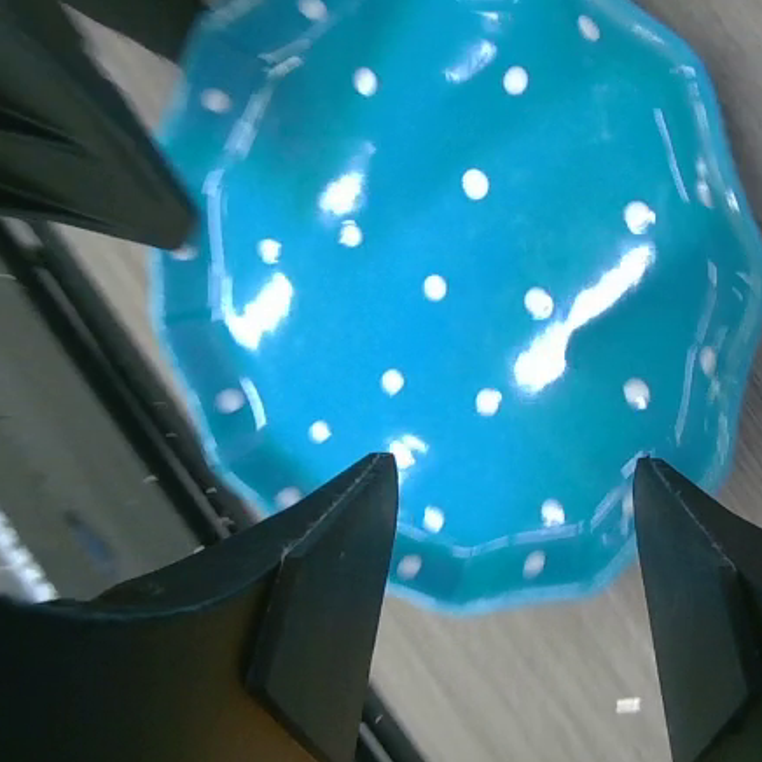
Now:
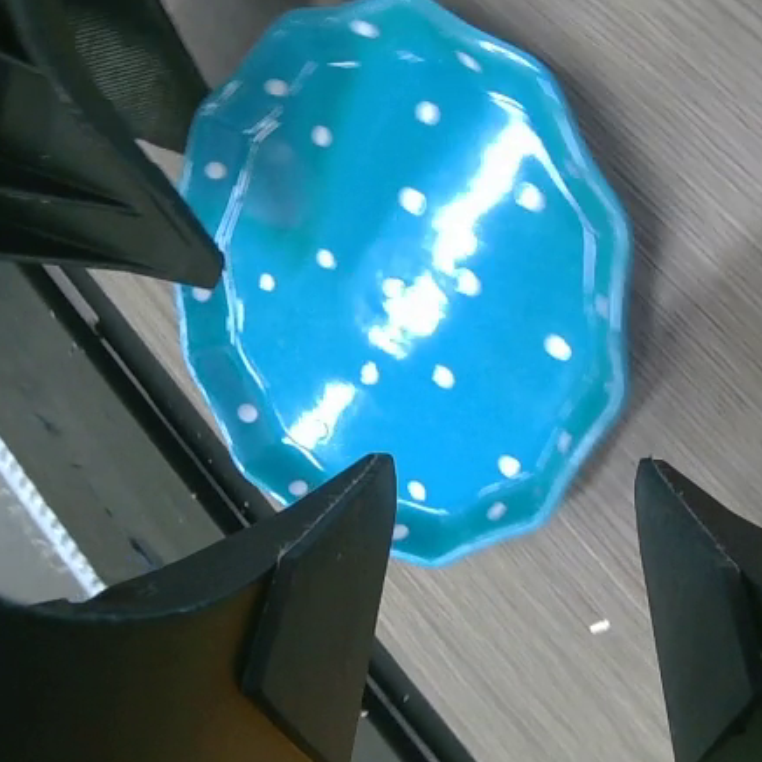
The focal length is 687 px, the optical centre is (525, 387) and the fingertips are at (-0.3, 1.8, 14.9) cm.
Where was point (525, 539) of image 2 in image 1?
[562, 607]
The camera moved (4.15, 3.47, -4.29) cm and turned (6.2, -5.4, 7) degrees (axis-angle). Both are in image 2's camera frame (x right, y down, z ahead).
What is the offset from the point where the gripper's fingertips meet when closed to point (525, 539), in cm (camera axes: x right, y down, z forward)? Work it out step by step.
Match in image 1: (562, 607)
Lens distortion: small
Corrected for the turn = (562, 607) rotated by (-6.2, 5.4, -7) degrees = (663, 685)
Disparity in y = 685 - 539 = 146 px
Pixels from centre = 685 - 387 = 298 px
Depth = (focal length * move down - pixels from centre * move ahead) / disparity = (687 * 3.47 - 298 * (-4.29)) / 146 = (2383.89 - (-1278.42)) / 146 = 3662.31 / 146 = 25.1 cm
Right of the camera = (x - centre x) * depth / focal length = (525 - 525) * 25.1 / 687 = 0.0 cm
Down from the camera = (y - centre y) * depth / focal length = (539 - 387) * 25.1 / 687 = 5.6 cm
From the fingertips = (right, down, depth) - fingertips = (0.0, 5.6, 25.1) - (-0.3, 1.8, 14.9) = (0.3, 3.8, 10.2) cm
Between the fingers? no
